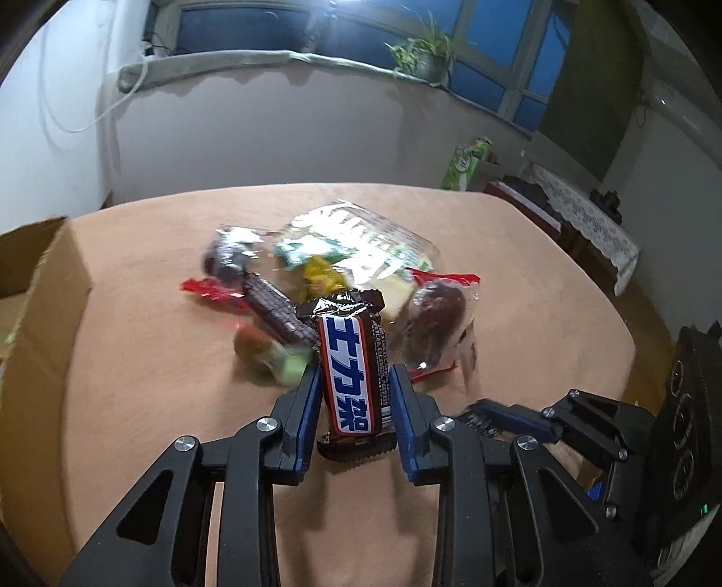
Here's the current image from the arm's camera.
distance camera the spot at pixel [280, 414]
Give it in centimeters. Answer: I'd estimate 8 centimeters.
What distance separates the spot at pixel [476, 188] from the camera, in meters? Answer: Approximately 0.90 meters.
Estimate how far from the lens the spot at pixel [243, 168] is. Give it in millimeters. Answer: 627 millimeters.
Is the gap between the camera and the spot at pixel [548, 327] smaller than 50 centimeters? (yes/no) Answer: yes
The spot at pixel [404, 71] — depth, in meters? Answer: Maybe 0.56 meters.
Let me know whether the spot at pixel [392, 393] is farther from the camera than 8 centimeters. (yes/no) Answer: yes
